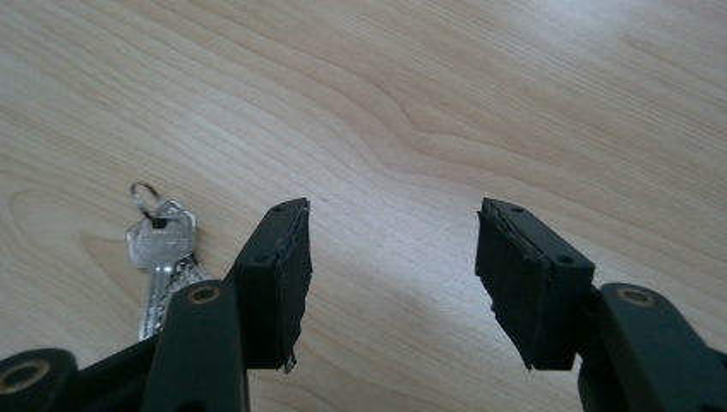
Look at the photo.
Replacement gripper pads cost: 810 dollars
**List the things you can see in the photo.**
A bunch of silver keys on a ring and the two black jaws of a gripper are visible on a light wood-grain surface.

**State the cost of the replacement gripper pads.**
810 dollars

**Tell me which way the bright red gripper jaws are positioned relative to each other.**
The gripper jaws are black rather than bright red, and they face each other with a gap between them.

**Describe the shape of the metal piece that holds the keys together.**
It is a round ring.

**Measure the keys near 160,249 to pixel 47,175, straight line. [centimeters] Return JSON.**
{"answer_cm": 7.5}

